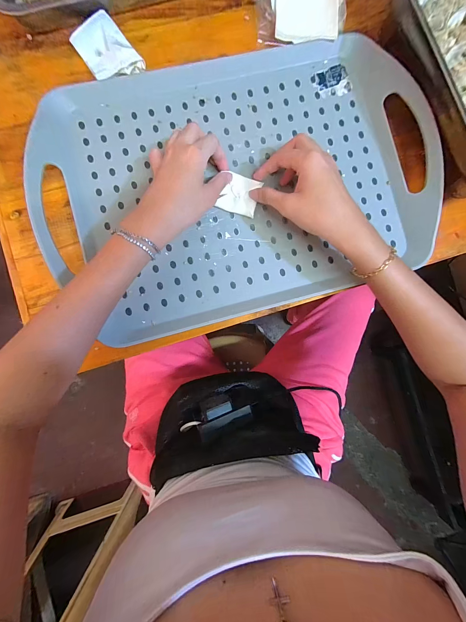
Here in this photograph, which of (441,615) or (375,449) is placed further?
(375,449)

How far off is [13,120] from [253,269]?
0.339 metres

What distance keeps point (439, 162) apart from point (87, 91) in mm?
419

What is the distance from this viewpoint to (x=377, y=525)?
0.210m

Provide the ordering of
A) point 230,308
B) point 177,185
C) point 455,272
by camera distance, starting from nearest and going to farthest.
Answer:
point 177,185, point 230,308, point 455,272

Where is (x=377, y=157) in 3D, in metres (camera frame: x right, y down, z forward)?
(0.183, -0.195, 0.326)

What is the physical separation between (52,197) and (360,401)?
4.047 ft

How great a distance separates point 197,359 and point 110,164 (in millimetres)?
339

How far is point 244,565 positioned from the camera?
0.595ft

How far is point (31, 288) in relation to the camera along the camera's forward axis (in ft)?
0.972

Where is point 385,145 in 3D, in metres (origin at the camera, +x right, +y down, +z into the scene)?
(0.192, -0.208, 0.323)

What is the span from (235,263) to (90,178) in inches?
7.73

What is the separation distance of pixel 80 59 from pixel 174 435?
19.49 inches

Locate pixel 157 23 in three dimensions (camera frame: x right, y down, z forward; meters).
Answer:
(-0.095, -0.360, 0.322)

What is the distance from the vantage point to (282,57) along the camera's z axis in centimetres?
32.1

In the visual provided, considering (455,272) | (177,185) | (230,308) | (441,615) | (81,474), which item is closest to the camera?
(441,615)

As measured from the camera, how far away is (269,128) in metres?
0.323

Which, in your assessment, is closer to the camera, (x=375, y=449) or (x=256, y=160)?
(x=256, y=160)

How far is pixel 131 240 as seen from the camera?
0.737 ft

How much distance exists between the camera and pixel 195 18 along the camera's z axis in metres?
0.327

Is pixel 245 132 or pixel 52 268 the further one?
pixel 245 132

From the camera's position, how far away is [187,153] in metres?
0.244

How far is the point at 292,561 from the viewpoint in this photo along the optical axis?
18.0 centimetres
